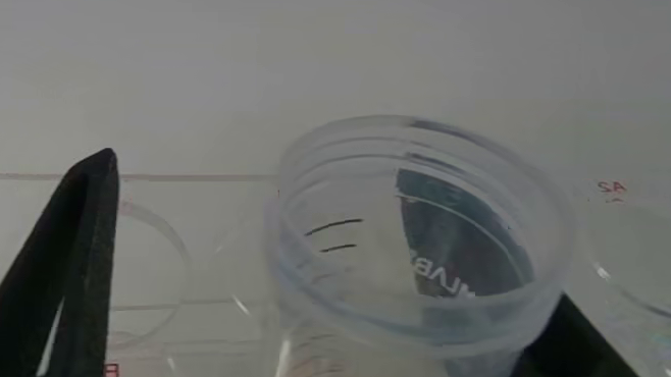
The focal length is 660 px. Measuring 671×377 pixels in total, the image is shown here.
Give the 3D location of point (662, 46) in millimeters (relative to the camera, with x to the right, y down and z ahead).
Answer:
(149, -66, 342)

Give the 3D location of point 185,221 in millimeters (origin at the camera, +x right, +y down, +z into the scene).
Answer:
(-50, 11, 211)

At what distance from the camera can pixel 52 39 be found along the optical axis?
10.43 inches

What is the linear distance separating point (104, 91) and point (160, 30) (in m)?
0.04

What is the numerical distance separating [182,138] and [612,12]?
0.753ft

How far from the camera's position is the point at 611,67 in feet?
1.06

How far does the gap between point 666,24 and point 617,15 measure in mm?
23

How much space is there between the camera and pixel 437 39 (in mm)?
313

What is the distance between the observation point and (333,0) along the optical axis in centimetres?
31.8

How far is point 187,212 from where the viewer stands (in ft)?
0.70

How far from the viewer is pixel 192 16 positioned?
291 millimetres

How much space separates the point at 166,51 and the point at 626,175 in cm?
18.9

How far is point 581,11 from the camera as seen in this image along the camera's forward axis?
350mm

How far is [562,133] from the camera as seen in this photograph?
0.29 meters

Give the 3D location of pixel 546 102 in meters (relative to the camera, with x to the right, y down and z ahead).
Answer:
(0.086, -0.036, 0.297)

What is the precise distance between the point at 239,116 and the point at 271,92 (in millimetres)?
20

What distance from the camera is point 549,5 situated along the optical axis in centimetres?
34.7
